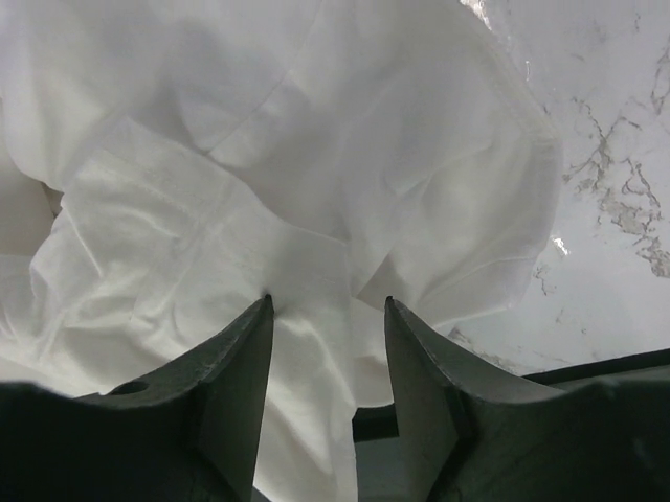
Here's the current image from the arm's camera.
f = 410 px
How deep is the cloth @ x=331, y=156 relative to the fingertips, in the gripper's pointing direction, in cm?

roughly 5.1 centimetres

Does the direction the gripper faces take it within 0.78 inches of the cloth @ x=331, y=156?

no

